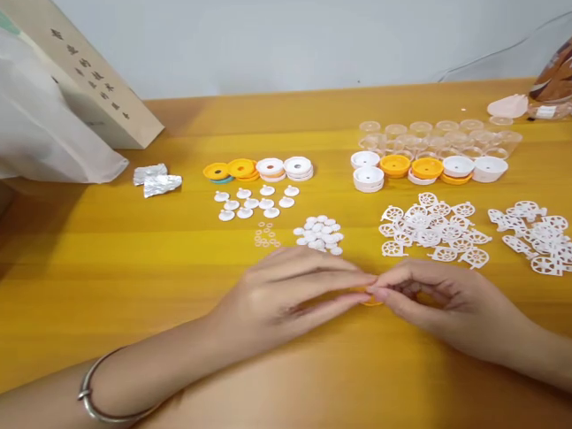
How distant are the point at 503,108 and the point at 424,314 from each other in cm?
42.2

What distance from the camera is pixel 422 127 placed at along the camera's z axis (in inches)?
12.74

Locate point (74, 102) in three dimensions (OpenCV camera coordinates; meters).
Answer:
(-0.248, -0.177, 0.369)

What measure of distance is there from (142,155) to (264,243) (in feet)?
0.96

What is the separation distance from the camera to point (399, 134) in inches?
12.89

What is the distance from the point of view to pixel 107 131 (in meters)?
0.42

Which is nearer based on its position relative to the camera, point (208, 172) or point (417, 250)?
point (417, 250)

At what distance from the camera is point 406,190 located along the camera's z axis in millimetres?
307

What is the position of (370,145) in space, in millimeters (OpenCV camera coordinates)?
(113, -121, 353)

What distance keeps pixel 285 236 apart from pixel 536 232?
0.804ft

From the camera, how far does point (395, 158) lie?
31.1 centimetres

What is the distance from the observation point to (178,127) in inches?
18.79

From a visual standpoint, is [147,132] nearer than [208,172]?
No

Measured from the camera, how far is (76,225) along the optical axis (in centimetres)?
37.2

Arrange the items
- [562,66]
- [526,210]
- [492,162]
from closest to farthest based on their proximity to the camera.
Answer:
[526,210] → [492,162] → [562,66]

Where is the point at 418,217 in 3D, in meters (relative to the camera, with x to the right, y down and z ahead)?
(0.136, 0.004, 0.268)

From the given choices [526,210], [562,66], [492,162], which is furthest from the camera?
[562,66]

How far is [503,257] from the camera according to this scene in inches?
9.11

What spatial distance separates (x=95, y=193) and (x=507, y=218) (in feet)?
1.63

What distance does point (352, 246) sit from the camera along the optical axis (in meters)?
0.27

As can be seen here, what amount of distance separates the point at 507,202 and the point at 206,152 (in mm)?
397

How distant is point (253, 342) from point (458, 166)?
0.30 meters
